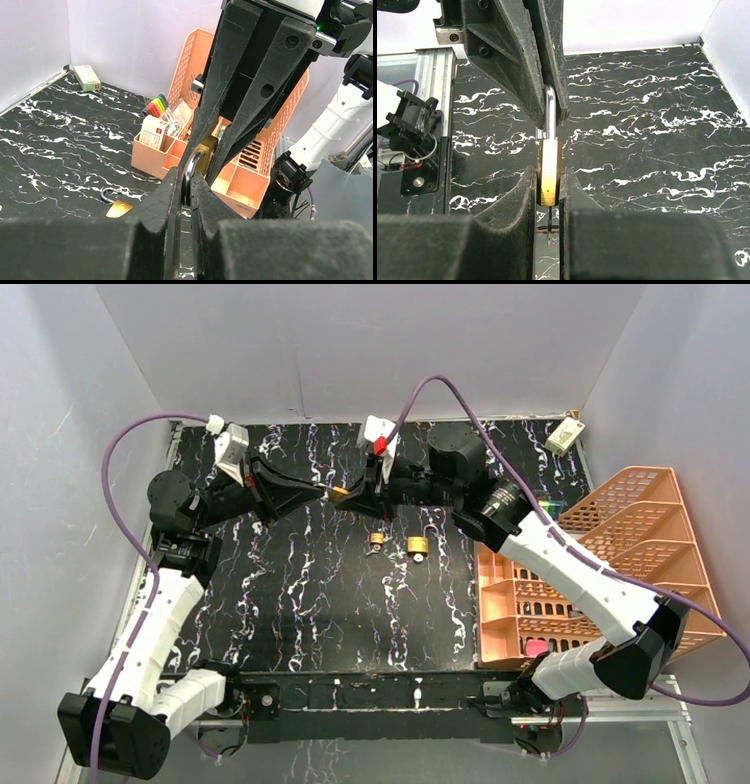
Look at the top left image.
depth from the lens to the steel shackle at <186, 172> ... 0.131m
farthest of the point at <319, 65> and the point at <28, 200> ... the point at <319, 65>
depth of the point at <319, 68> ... 0.724m
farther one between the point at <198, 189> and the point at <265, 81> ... the point at <265, 81>
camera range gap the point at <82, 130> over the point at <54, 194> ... 0.161m
